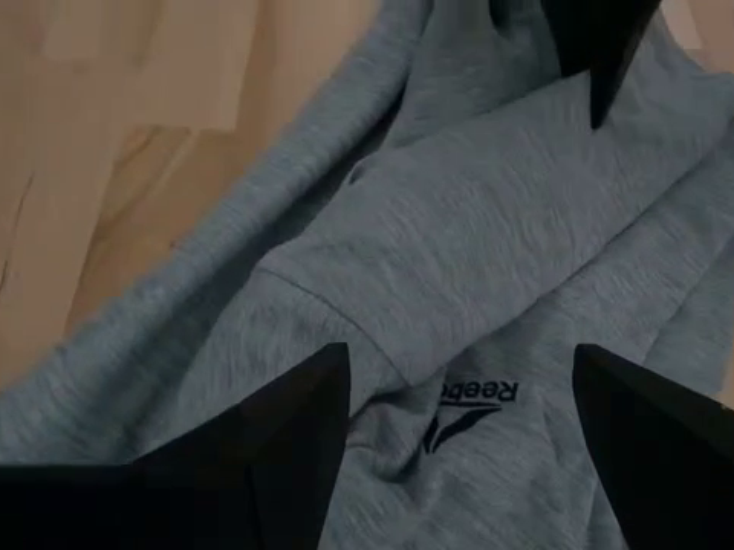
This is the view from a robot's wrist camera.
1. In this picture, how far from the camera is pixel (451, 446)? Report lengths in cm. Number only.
16.8
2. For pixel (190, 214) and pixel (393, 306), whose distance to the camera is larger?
pixel (190, 214)
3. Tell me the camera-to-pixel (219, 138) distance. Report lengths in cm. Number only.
23.3
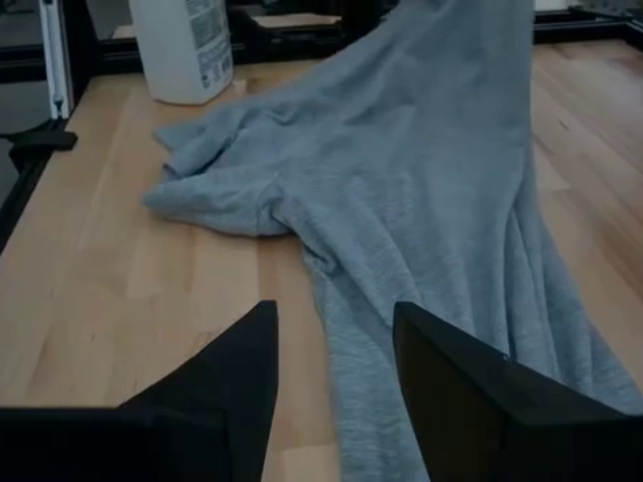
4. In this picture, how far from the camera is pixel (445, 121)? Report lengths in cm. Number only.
40.0
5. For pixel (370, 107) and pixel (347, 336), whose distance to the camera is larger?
pixel (370, 107)
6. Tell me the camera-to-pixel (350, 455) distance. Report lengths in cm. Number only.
21.8
